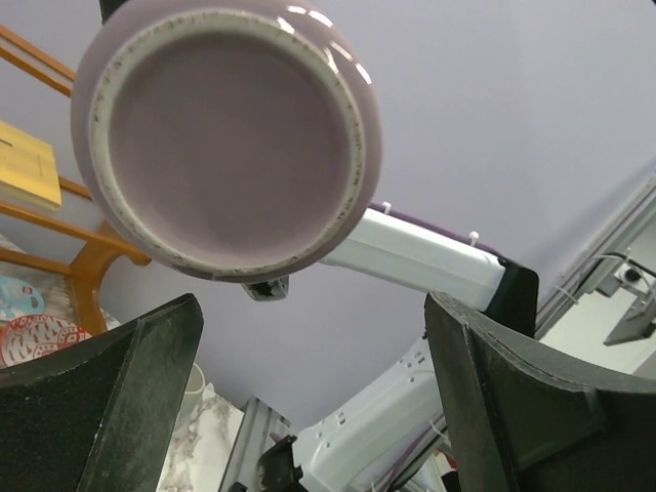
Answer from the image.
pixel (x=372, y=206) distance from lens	0.366 m
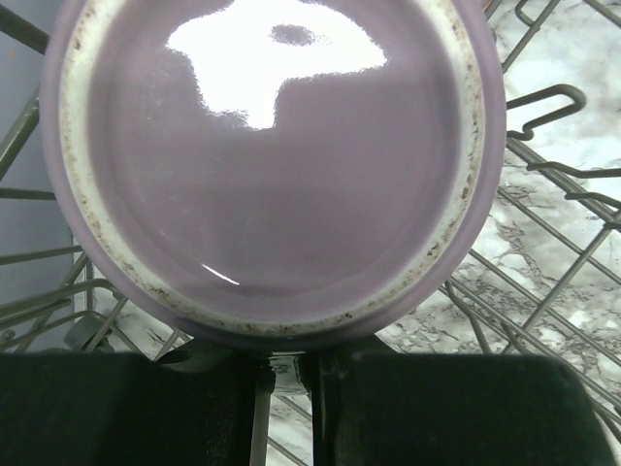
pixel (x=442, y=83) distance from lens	0.073 m
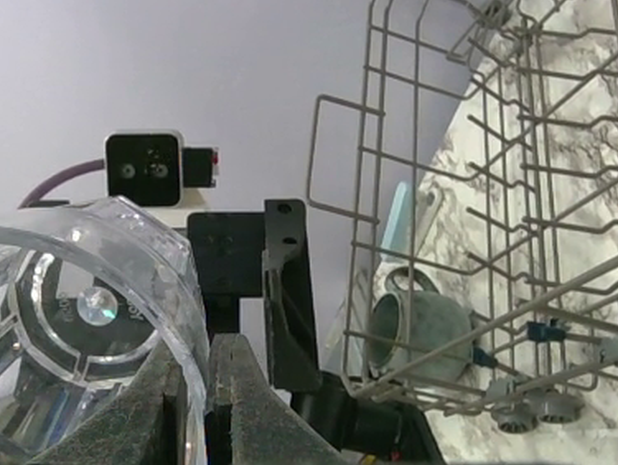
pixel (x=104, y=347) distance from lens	0.171 m
